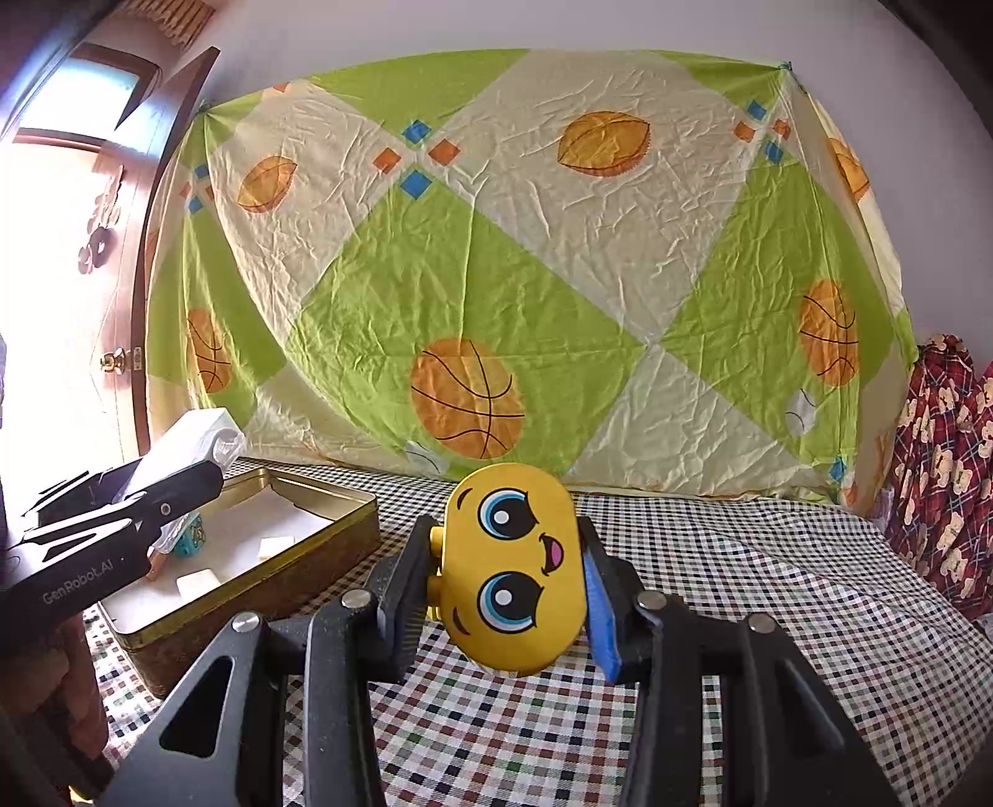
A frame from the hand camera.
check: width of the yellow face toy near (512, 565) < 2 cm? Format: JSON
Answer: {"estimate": false}
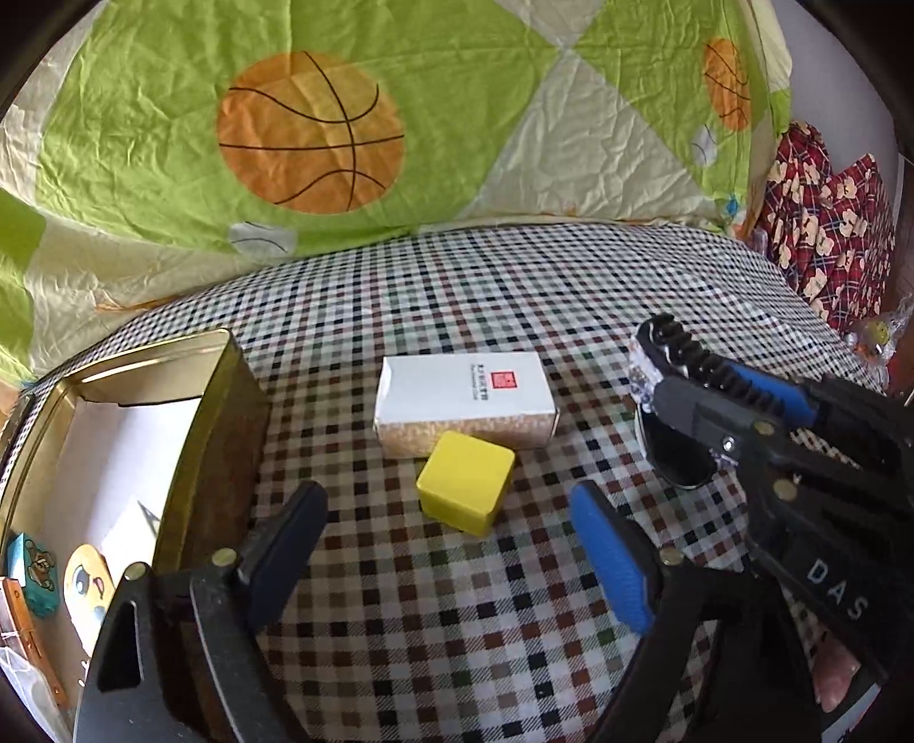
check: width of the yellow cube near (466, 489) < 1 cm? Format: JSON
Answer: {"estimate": false}
